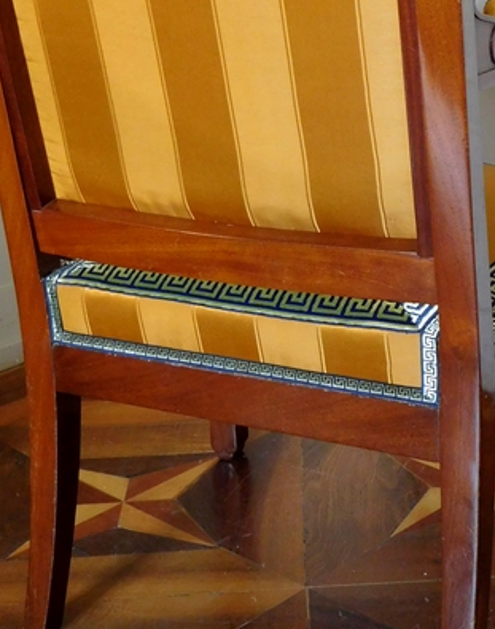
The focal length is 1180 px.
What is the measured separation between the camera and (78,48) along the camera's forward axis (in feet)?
3.34

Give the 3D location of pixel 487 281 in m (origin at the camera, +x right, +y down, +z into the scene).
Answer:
(0.20, -0.03, 0.96)

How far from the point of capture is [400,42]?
873 mm

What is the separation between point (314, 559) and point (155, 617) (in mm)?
201

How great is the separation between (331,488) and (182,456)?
232 millimetres

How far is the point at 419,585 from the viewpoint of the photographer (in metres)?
1.37

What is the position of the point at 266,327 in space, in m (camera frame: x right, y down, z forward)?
(0.02, 0.01, 1.06)

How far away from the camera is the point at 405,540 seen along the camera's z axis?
1.45 metres

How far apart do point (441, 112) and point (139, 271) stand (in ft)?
1.26

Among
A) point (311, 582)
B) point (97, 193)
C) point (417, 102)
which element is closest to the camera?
point (417, 102)

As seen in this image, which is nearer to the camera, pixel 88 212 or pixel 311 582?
pixel 88 212

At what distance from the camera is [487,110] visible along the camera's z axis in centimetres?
188

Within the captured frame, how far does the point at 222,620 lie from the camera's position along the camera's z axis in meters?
1.34

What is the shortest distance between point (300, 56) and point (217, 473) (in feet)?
2.76

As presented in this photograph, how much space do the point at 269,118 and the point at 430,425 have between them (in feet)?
0.99

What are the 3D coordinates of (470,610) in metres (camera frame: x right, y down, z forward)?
(0.20, 0.26, 1.06)

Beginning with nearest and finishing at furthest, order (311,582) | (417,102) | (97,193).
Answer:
(417,102) → (97,193) → (311,582)

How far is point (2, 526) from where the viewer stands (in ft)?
5.11

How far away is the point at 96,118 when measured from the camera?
3.46 ft

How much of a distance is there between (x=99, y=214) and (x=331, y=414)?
0.29m

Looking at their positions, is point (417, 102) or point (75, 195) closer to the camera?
point (417, 102)

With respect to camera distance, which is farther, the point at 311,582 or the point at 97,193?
the point at 311,582

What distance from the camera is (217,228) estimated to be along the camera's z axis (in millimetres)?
1050
